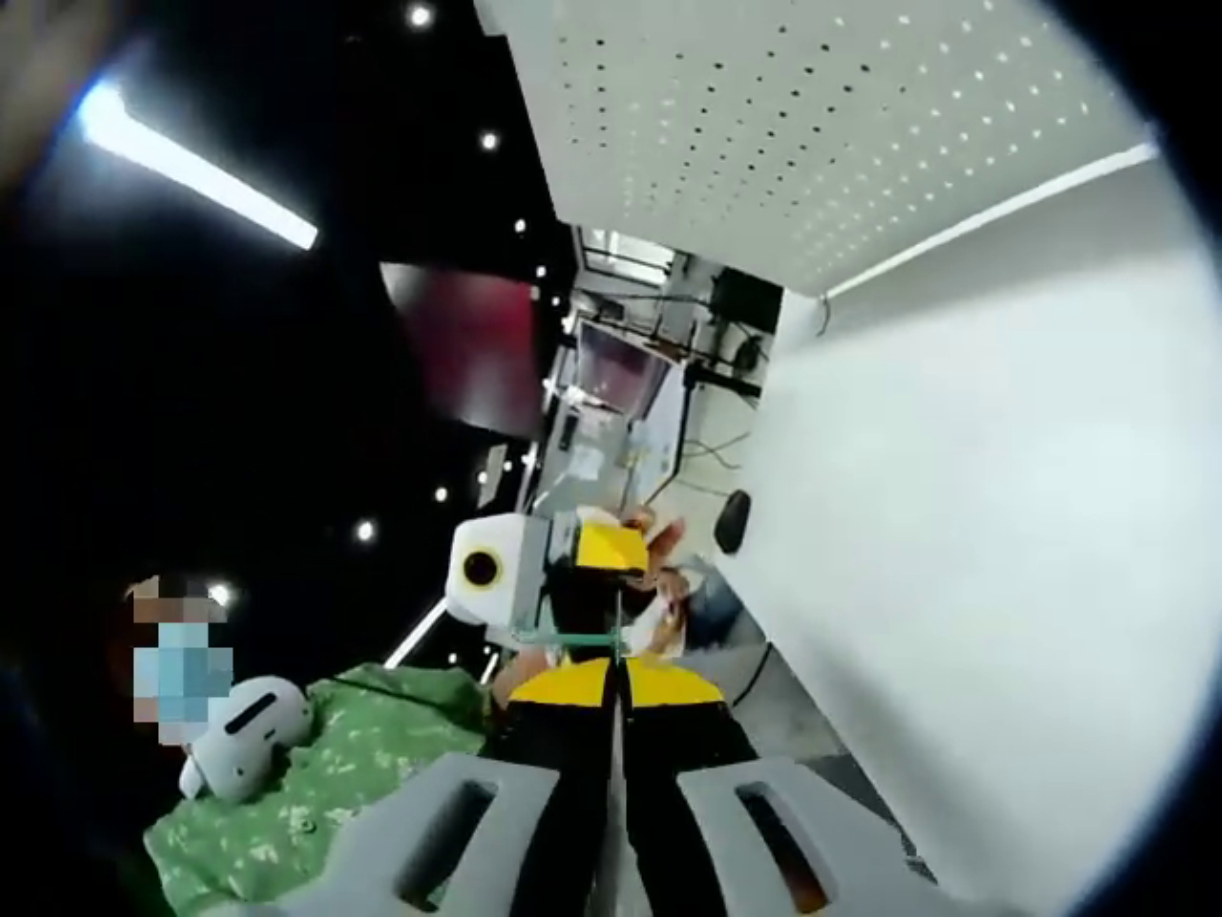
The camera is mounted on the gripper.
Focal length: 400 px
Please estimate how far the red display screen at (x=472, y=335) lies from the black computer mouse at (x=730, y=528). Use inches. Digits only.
25.1

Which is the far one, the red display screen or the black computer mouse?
red display screen

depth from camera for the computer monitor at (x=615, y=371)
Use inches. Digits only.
37.3

